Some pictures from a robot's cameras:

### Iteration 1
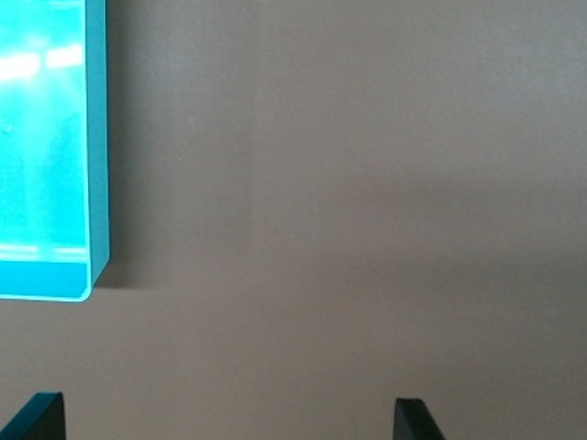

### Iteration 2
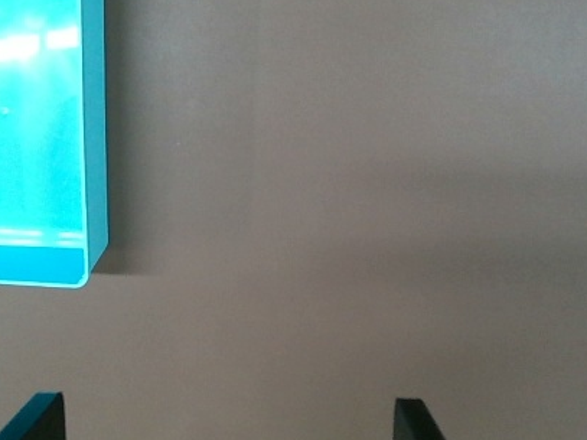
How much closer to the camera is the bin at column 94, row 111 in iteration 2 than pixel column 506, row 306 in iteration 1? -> 5.2 inches
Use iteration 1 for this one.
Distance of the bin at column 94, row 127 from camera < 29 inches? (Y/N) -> Y
